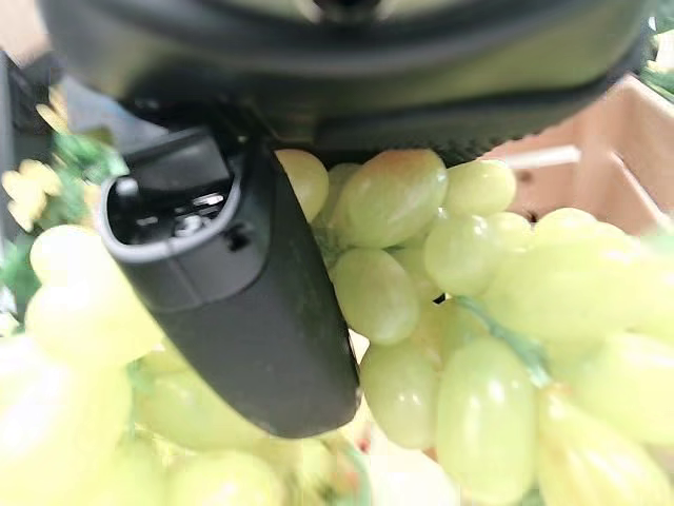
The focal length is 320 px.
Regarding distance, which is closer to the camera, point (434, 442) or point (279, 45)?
point (279, 45)

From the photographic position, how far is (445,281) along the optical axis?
81 mm

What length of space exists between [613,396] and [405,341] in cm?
4.4

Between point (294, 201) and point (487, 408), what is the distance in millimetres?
61

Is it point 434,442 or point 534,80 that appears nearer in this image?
point 534,80

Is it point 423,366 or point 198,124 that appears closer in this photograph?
point 198,124

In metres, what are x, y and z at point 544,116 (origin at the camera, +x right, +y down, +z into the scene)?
(0.035, -0.025, 0.054)

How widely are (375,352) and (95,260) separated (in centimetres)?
6.8

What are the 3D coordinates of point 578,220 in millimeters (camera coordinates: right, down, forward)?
(63, -11, 82)

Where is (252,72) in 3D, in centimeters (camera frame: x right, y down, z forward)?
(-1.2, -2.8, 4.6)

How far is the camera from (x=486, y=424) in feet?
0.226

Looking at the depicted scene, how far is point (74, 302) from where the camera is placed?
0.064 metres

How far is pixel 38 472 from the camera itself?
57mm

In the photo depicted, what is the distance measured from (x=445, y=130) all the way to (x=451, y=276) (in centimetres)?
3.7

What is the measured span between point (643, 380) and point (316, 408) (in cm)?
7.1

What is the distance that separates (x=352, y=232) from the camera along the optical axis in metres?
0.081

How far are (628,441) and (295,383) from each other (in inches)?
2.85

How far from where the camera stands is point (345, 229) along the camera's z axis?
0.081m

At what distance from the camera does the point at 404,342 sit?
8.3 cm

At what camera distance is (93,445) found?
2.49 inches

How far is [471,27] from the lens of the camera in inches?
1.63
